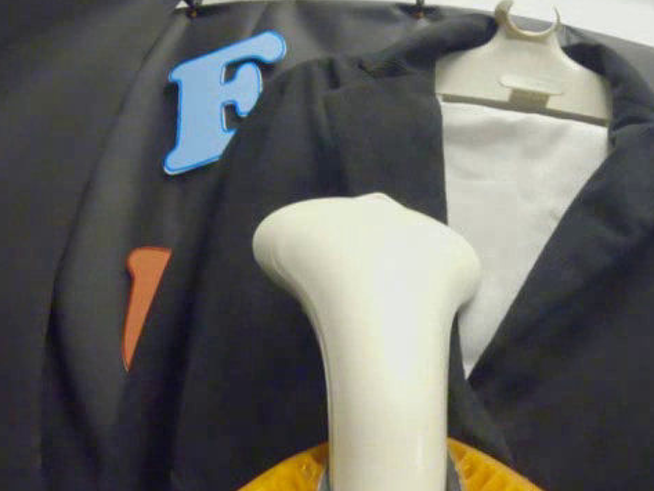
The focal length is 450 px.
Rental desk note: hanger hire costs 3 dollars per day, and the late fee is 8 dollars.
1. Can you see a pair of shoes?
No, there are no shoes in view.
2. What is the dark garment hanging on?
A pale hanger
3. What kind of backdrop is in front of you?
A dark sheet of material hangs as the backdrop.
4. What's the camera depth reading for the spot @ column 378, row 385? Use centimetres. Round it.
12 cm.
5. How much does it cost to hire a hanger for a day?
Hiring a hanger costs 3 dollars per day.
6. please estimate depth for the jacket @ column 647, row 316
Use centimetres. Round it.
20 cm.
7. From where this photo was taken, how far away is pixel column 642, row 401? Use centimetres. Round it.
18 cm.
